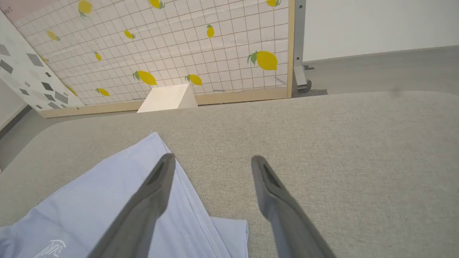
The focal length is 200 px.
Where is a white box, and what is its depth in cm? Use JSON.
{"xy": [169, 97], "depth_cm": 94.0}
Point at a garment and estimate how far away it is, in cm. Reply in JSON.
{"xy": [31, 252], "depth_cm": 30.7}
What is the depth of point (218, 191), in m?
0.284
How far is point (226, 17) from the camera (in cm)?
71.5
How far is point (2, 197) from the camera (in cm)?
43.4
